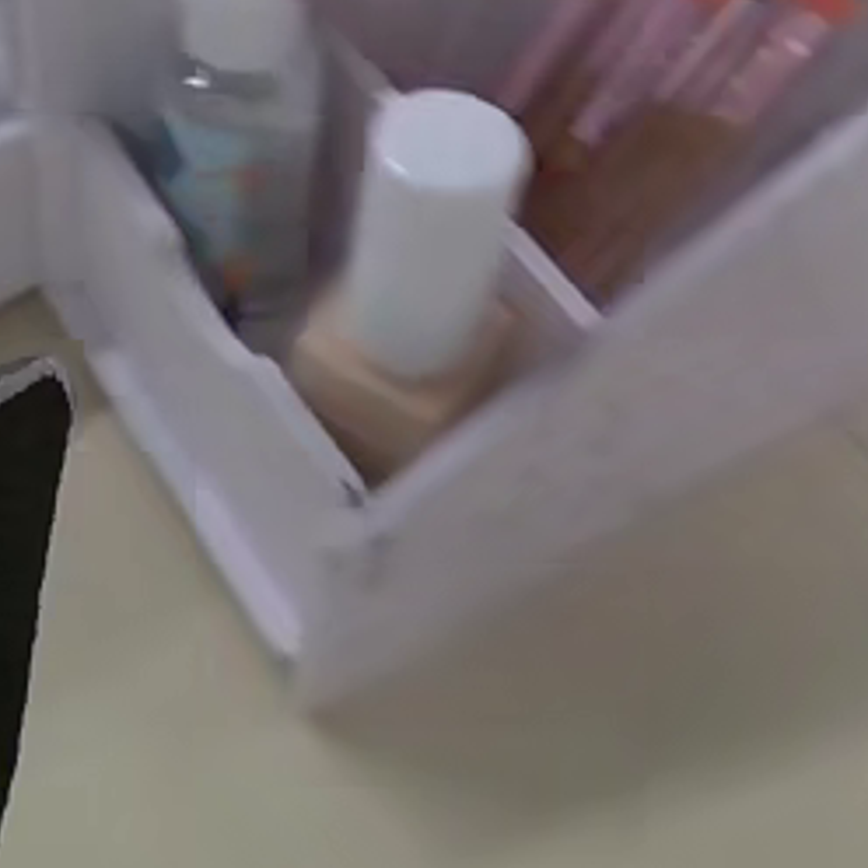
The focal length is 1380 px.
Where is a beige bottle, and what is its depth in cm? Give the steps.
Position in the image: (400, 351)
Edge pixels: (348, 263), (514, 321)
Size in the image = √((514 - 348)² + (321 - 263)²) = 176 px
True size ≈ 3.0 cm
Depth = focal length × true size / size in the image = 1380 × 3.0 / 176 = 23.5 cm
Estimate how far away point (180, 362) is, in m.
0.27
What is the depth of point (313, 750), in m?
0.27
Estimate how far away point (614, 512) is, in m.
0.29
